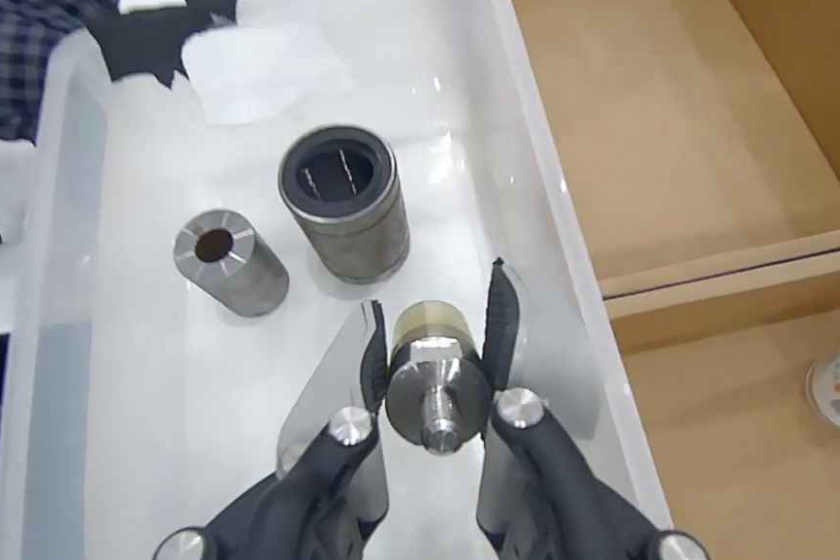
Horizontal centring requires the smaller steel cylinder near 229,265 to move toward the right.
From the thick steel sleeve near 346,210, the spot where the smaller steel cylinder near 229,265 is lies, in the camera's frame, 2.2 in left, 0.8 in down and 0.6 in forward.
